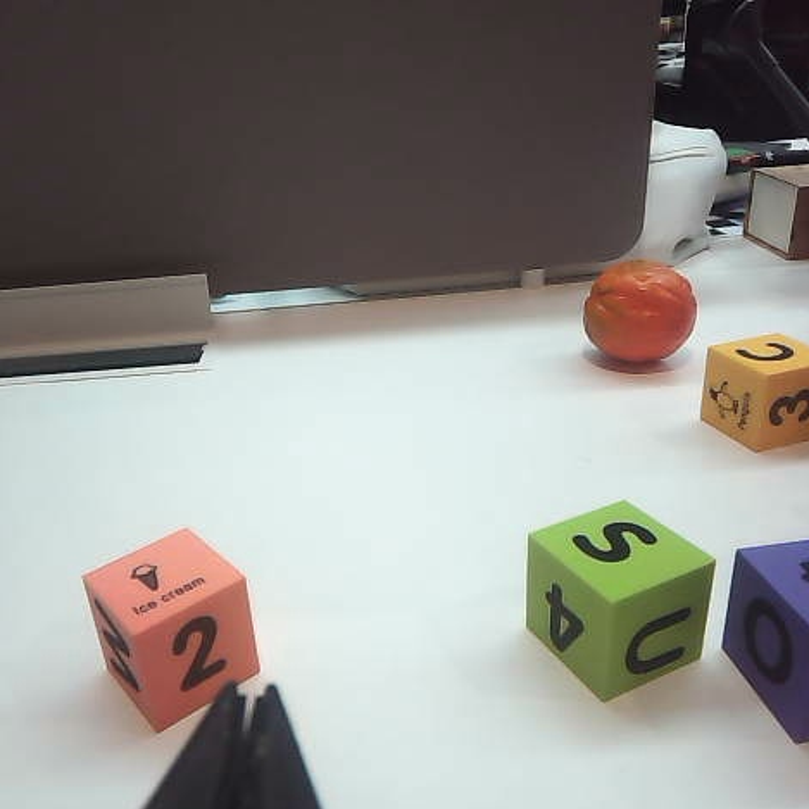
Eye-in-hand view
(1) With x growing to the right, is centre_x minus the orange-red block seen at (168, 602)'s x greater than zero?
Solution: yes
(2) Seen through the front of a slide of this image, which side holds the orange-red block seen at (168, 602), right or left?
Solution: left
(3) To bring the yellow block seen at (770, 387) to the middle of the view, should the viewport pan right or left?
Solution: right
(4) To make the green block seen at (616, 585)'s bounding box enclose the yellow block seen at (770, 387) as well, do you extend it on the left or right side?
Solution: right
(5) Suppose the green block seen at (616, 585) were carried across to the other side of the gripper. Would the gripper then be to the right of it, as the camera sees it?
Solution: yes
